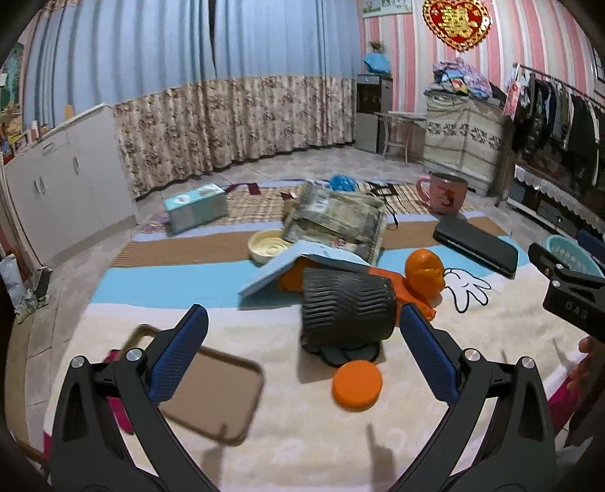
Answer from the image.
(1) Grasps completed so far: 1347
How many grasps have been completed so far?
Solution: 1347 grasps
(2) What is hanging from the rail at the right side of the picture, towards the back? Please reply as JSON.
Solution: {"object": "clothes"}
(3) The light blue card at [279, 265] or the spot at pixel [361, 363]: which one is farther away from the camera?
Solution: the light blue card at [279, 265]
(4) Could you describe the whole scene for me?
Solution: Various items, including a mug, a tray, a small bowl and a round orange object, are spread over a striped cloth in front of a gripper. Behind them is a tiled room with blue and floral curtains, a white cabinet and a pink striped wall with a red heart-shaped decoration. Clothes hang from a rack on the right.
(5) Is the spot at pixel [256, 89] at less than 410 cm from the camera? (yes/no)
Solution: yes
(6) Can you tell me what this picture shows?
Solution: A gripper's dark jaws reach over a cloth-covered surface scattered with household items, in a room with long curtains and a rack of clothes.
